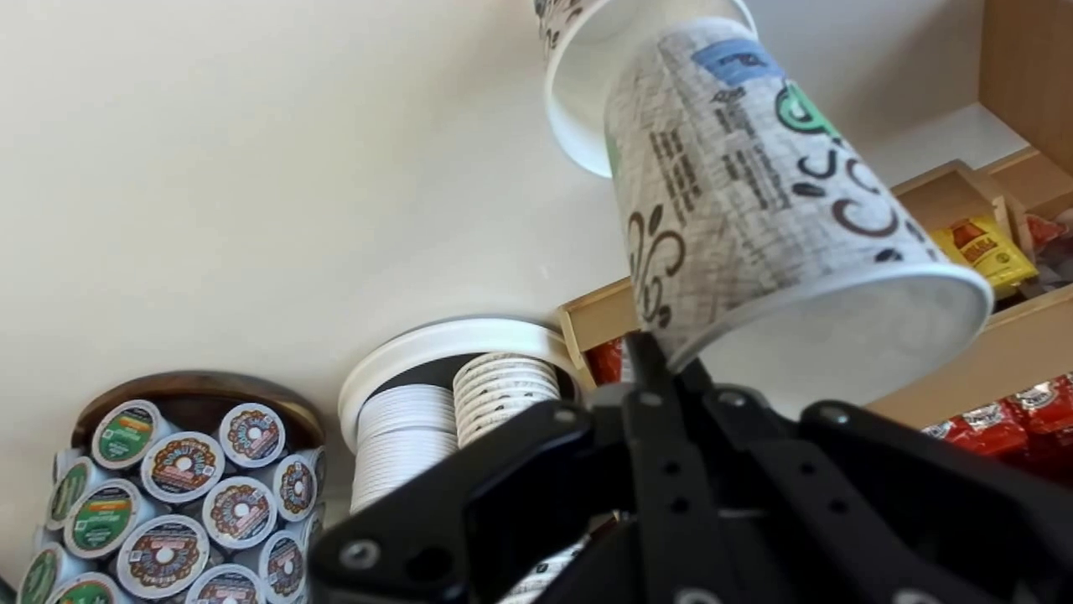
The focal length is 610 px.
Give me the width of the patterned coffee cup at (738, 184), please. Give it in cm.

7.1 centimetres

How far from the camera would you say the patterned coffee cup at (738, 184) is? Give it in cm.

15.3 centimetres

